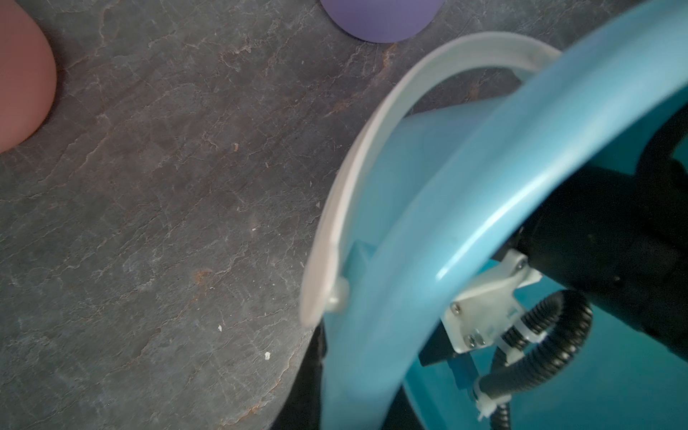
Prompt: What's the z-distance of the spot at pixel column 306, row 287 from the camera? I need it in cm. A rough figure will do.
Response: Approximately 7 centimetres

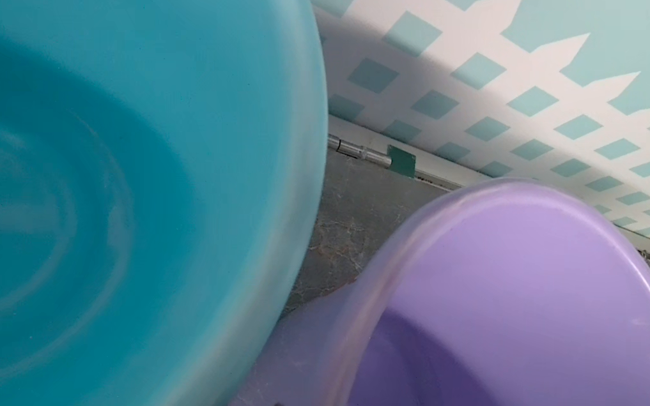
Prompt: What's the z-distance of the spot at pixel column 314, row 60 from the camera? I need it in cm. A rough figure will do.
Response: Approximately 11 centimetres

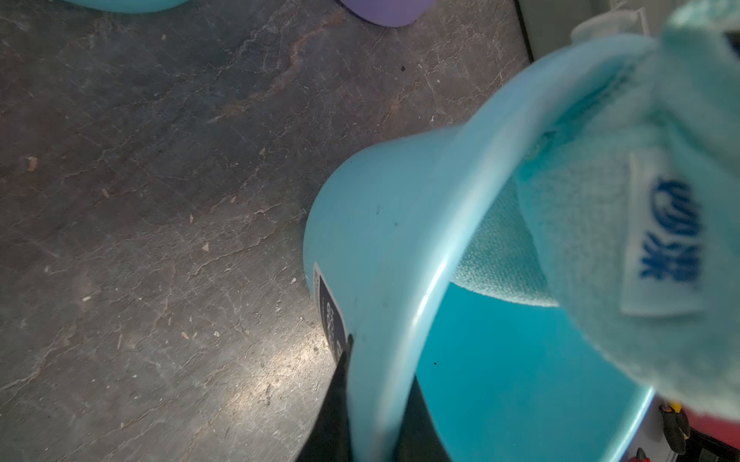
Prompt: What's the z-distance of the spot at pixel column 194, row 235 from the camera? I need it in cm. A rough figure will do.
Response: Approximately 21 centimetres

